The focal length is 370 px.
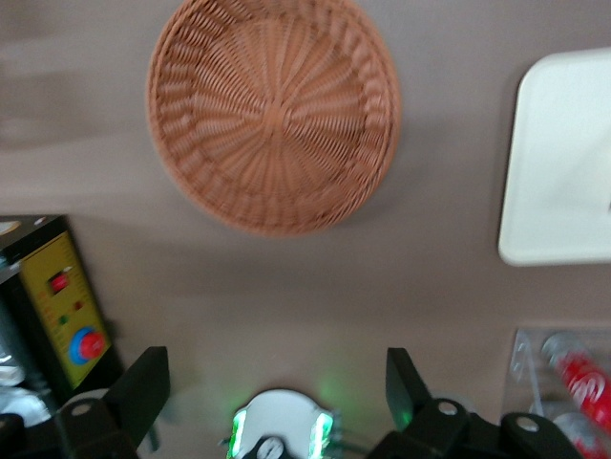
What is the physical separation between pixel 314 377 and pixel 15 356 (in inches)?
18.10

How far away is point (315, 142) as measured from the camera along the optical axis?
47.3 centimetres

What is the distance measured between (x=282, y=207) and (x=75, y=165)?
1.004ft

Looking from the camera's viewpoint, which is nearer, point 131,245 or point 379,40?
point 379,40

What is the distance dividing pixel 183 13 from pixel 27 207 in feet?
1.309

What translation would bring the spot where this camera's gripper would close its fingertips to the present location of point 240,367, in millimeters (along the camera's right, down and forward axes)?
(-112, 191, 513)

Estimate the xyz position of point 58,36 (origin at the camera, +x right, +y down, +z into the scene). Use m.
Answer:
(-0.307, -0.243, 0.454)

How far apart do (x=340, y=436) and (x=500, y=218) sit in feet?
1.717

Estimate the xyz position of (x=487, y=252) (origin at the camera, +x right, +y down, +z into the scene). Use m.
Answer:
(0.257, 0.026, 0.528)

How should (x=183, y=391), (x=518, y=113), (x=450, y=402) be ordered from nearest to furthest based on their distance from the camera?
1. (x=450, y=402)
2. (x=518, y=113)
3. (x=183, y=391)

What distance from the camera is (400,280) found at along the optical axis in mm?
563

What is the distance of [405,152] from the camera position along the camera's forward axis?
0.477m

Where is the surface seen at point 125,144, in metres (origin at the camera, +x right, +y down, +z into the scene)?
(-0.252, -0.123, 0.508)

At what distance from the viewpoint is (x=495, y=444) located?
9.7cm

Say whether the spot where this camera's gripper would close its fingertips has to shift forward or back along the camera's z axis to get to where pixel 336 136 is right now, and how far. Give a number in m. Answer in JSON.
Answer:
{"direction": "forward", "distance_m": 0.302}

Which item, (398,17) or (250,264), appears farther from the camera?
(250,264)

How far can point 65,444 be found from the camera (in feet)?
0.297

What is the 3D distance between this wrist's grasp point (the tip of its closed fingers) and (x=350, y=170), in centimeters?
34.3

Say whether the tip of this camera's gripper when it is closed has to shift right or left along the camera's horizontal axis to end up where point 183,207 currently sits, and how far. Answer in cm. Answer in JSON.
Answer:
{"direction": "left", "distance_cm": 17.0}

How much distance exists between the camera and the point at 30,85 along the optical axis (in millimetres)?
484

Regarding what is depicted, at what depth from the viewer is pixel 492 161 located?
471mm

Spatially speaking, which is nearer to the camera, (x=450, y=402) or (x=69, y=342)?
(x=450, y=402)

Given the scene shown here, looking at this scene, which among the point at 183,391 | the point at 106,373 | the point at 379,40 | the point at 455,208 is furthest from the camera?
the point at 183,391

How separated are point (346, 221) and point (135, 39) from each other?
0.352 m

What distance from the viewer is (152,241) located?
57.3cm

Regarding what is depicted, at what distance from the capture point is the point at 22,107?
19.59 inches

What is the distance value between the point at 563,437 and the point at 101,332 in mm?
695
